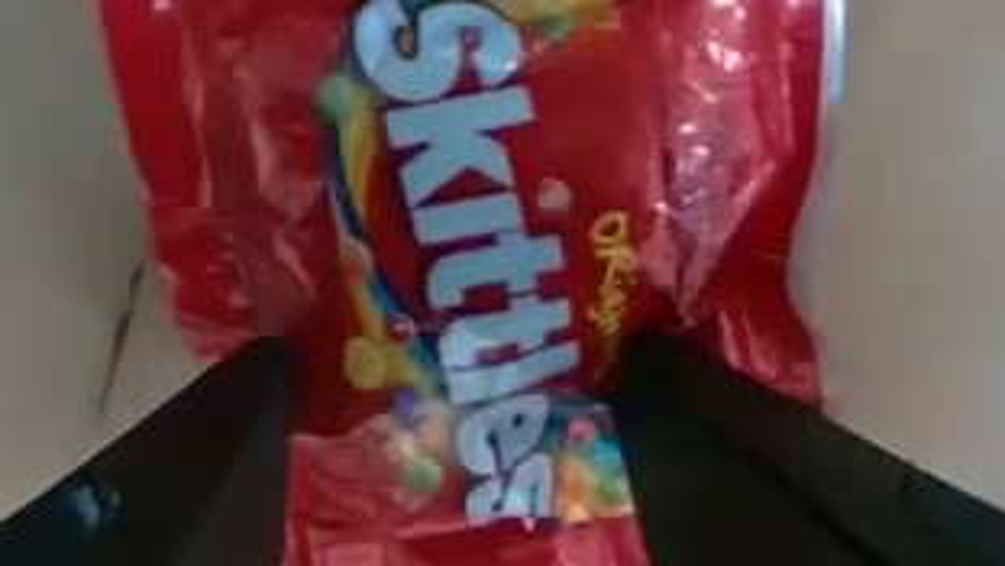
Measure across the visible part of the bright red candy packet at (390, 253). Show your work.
True span: about 6.2 cm
Edge pixels: (165, 276), (799, 212)
Span in the image = sqrt((799 - 165)^2 + (276 - 212)^2) = 637 px
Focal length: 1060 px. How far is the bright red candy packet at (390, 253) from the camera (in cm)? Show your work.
Depth = focal length * true span / span in the image = 1060 * 6.2 / 637 = 10.3 cm
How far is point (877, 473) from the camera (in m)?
0.07
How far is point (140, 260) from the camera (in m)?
0.11
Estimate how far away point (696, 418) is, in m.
0.09
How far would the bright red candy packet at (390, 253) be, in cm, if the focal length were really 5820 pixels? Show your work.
Depth = focal length * true span / span in the image = 5820 * 6.2 / 637 = 56.6 cm
